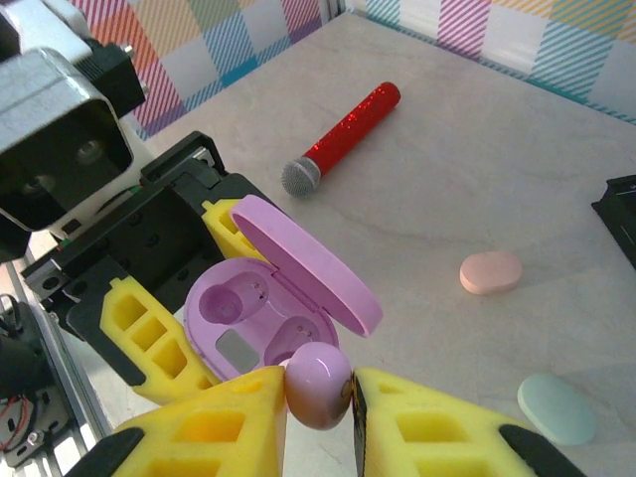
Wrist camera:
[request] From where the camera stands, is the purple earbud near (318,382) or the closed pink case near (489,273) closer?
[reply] The purple earbud.
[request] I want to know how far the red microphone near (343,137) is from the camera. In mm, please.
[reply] 528 mm.
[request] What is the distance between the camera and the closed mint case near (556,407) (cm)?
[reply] 32.1 cm.
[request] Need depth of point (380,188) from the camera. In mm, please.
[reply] 514 mm.
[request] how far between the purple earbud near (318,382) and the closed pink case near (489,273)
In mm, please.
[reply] 361 mm.
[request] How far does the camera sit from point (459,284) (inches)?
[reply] 16.6 in.
